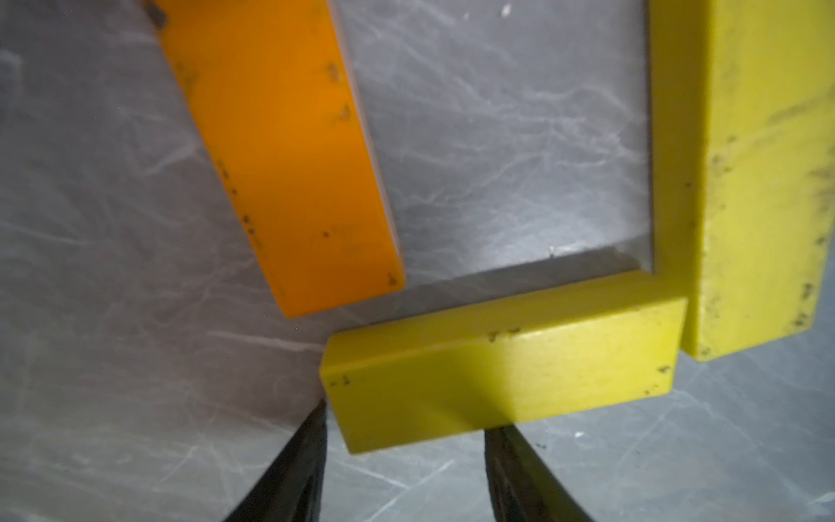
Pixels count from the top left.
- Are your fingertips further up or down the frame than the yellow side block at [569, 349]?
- In the frame, the fingertips appear further down.
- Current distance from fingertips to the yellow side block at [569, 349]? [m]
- Straight-line range from the fingertips to the yellow side block at [569, 349]: 0.054 m.
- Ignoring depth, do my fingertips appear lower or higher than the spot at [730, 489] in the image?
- The fingertips are higher in the image.
